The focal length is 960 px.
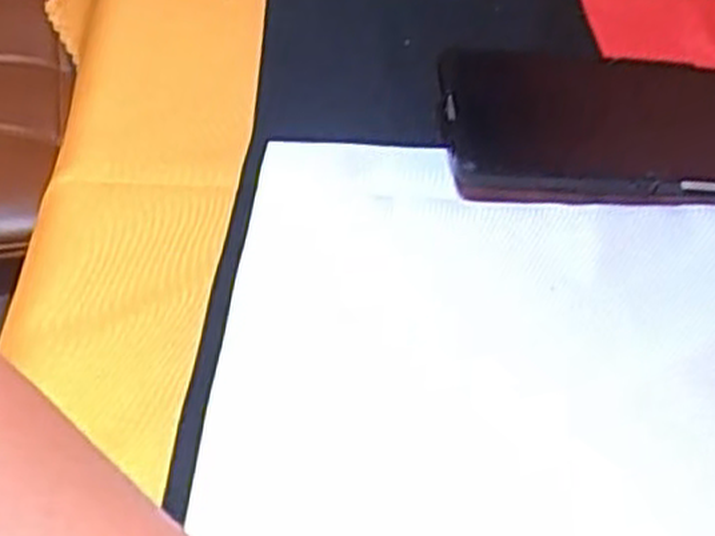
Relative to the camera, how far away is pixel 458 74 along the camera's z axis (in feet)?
1.322

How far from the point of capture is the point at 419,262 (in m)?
0.403

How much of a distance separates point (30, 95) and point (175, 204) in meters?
0.701

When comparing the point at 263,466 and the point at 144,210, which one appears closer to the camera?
the point at 144,210

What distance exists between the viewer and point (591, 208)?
1.269ft

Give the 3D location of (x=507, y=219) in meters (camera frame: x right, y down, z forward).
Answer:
(0.061, -0.020, 0.388)

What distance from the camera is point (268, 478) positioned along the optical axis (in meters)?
0.435

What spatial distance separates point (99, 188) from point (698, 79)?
10.43 inches

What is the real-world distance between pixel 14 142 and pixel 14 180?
0.042 metres

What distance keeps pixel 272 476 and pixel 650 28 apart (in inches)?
11.77

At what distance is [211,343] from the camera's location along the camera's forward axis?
0.319 meters

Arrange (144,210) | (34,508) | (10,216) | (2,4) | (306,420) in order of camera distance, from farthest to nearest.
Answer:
1. (2,4)
2. (10,216)
3. (306,420)
4. (144,210)
5. (34,508)

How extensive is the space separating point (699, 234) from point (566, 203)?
55 mm

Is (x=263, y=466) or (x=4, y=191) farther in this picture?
(x=4, y=191)

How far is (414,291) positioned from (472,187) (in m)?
0.051

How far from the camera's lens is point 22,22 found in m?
1.017

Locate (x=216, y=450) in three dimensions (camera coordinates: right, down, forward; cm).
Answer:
(-6.5, 8.5, 44.9)

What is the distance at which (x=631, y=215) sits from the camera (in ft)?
1.263

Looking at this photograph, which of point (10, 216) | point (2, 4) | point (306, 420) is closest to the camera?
point (306, 420)

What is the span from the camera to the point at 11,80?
3.303 ft

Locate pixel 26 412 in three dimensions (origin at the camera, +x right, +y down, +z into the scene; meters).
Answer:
(-0.084, 0.037, 0.246)

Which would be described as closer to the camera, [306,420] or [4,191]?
[306,420]

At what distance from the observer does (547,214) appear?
0.384 meters
